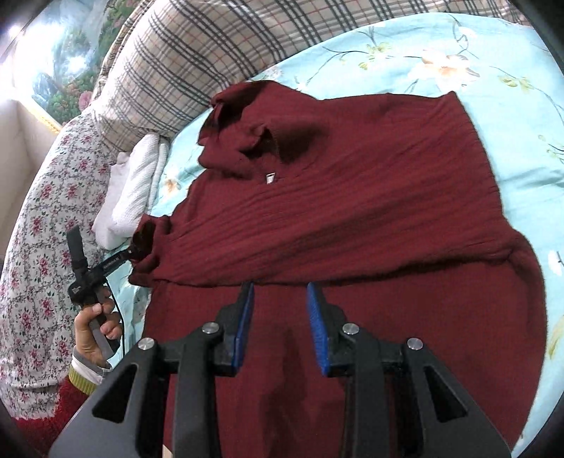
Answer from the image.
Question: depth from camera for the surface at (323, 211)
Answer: 7.8 in

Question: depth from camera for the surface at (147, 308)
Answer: 11.9 in

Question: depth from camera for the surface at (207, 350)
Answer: 2.7 in

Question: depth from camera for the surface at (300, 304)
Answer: 6.6 in

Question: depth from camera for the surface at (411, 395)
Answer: 1.8 in

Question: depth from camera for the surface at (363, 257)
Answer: 6.1 in

